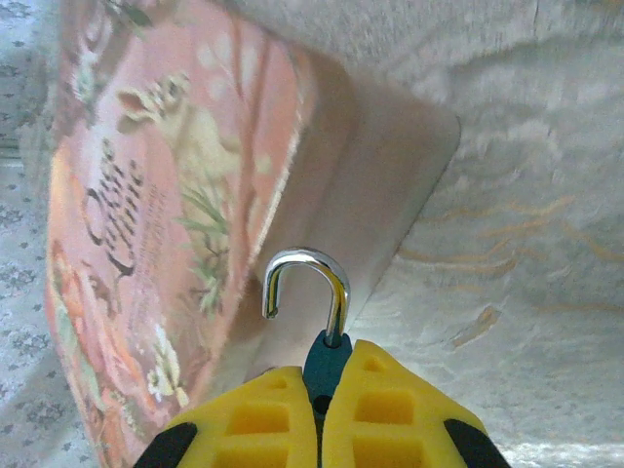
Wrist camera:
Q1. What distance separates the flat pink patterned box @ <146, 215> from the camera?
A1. Around 5.5in.

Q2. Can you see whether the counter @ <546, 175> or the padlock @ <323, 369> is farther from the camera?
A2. The counter.

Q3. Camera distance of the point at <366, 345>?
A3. Around 3.6in.

